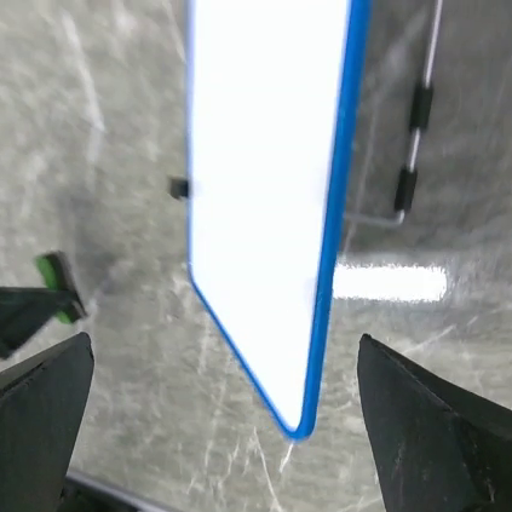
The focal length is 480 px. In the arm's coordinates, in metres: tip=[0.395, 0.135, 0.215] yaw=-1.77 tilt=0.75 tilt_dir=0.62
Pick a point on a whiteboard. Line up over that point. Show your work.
Whiteboard: at (274, 65)
Going straight down, the gripper lands at: (301, 293)
Offset right in the picture ≈ -0.031 m
Offset up in the picture ≈ 0.084 m
Picture right, in the arm's axes = (cos(yaw), sin(yaw)) = (cos(-1.77), sin(-1.77)) = (-0.198, -0.980)
Picture up, in the arm's axes = (-sin(yaw), cos(yaw)) = (0.980, -0.198)
Move = offset right × picture right + offset up × picture up = -0.031 × (-0.198, -0.980) + 0.084 × (0.980, -0.198) = (0.088, 0.014) m
New position = tip + move = (0.395, 0.135) + (0.088, 0.014) = (0.483, 0.149) m
Length of the move = √(0.088² + 0.014²) = 0.089 m
Lined up already (within 0.02 m)? 0.089 ≥ 0.02, so no
